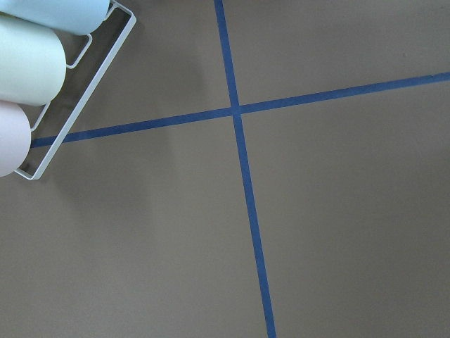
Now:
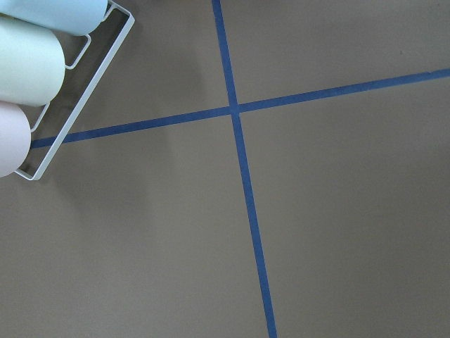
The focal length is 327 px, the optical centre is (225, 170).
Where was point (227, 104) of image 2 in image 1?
[229, 105]
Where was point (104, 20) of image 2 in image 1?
[106, 19]
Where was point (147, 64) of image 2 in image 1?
[148, 64]
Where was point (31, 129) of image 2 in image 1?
[32, 128]
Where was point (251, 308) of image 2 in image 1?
[251, 310]
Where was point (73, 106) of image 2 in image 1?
[74, 106]
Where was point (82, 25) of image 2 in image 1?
[84, 24]
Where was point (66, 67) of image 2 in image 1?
[67, 67]
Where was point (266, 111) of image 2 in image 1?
[268, 112]
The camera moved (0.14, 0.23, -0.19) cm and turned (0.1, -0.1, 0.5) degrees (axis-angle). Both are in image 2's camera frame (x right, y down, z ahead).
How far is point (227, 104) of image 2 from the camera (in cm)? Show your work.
Match in image 1: (229, 105)
Lens distortion: small
Without the rotation = (229, 105) rotated by (-0.1, 0.1, -0.5) degrees = (229, 106)
Parallax in x = 229 − 227 = 2 px, too small to triangulate
Depth ≈ 39.1 cm
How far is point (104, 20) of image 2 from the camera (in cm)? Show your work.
Match in image 1: (106, 19)
Lens distortion: small
Without the rotation = (106, 19) rotated by (-0.1, 0.1, -0.5) degrees = (105, 21)
Parallax in x = 105 − 104 = 1 px, too small to triangulate
Depth ≈ 38.6 cm
